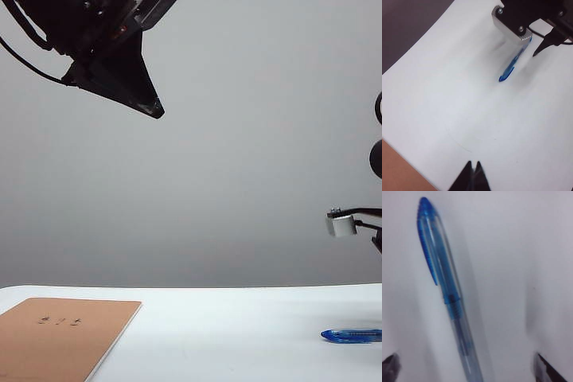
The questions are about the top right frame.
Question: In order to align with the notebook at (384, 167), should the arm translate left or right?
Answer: left

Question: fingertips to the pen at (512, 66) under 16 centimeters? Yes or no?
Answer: No

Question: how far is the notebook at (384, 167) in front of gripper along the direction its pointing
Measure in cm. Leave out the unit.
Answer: 14.8

